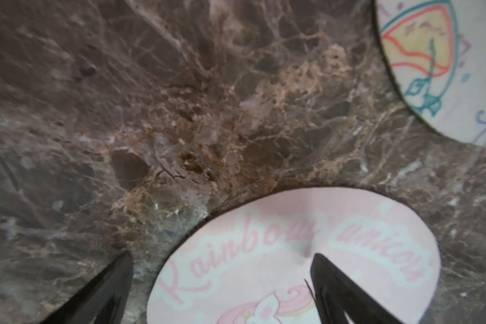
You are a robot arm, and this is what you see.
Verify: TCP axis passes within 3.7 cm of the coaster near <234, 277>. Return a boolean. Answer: true
